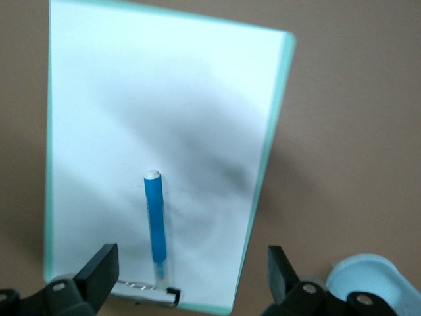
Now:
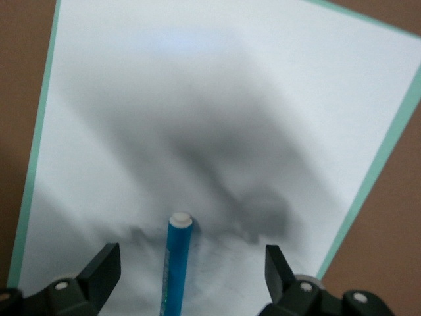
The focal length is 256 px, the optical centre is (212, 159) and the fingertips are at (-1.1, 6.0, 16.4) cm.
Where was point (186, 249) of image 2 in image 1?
[161, 196]
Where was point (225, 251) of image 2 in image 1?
[187, 194]
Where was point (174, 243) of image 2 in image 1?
[151, 192]
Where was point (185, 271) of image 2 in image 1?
[162, 214]
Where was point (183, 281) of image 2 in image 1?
[162, 222]
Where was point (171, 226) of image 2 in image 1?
[146, 179]
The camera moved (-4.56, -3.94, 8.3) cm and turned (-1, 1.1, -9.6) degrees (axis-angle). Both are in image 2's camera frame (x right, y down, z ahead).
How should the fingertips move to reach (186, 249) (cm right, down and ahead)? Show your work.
Match in image 1: (161, 196)
Lens distortion: small
Corrected for the turn = (161, 196) rotated by (1, -1.1, 9.6) degrees = (151, 182)
Parallax in y = 182 - 249 = -67 px
Pixels from centre = 182 - 159 = 23 px
Depth = (focal length * move down - pixels from centre * move ahead) / parallax = (256 * (-3.94) - 23 * 8.3) / (-67) = (-1008.64 - 190.9) / (-67) = -1199.54 / (-67) = 17.9 cm
Right of the camera = (x - centre x) * depth / focal length = (186 - 212) * 17.9 / 256 = -1.8 cm
Down from the camera = (y - centre y) * depth / focal length = (249 - 159) * 17.9 / 256 = 6.3 cm
Offset = (right, down, depth) - fingertips = (-1.8, 6.3, 17.9) - (-1.1, 6.0, 16.4) = (-0.7, 0.3, 1.5) cm
If I closed now, would that point be between the fingertips? maybe
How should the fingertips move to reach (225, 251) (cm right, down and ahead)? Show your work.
Match in image 1: (187, 194)
Lens distortion: small
Corrected for the turn = (187, 194) rotated by (1, -1.1, 9.6) degrees = (177, 184)
Parallax in y = 184 - 251 = -67 px
Pixels from centre = 184 - 159 = 25 px
Depth = (focal length * move down - pixels from centre * move ahead) / parallax = (256 * (-3.94) - 25 * 8.3) / (-67) = (-1008.64 - 207.5) / (-67) = -1216.14 / (-67) = 18.2 cm
Right of the camera = (x - centre x) * depth / focal length = (225 - 212) * 18.2 / 256 = 0.9 cm
Down from the camera = (y - centre y) * depth / focal length = (251 - 159) * 18.2 / 256 = 6.5 cm
Offset = (right, down, depth) - fingertips = (0.9, 6.5, 18.2) - (-1.1, 6.0, 16.4) = (2.0, 0.5, 1.8) cm
If I closed now, would that point be between the fingertips? no
